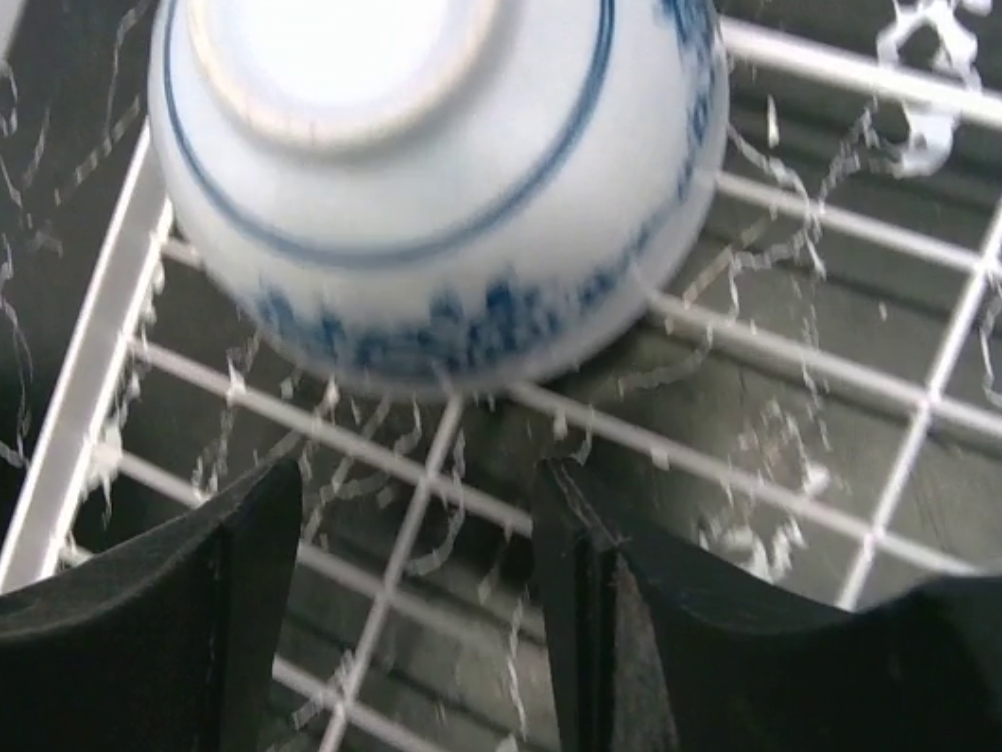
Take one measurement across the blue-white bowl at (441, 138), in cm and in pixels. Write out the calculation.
Physical size ≈ 10.1 cm
Edges: (161, 161), (719, 161)
Size in pixels = 719 - 161 = 558 px
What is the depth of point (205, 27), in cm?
11.1
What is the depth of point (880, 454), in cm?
17.8
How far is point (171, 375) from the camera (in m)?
0.226
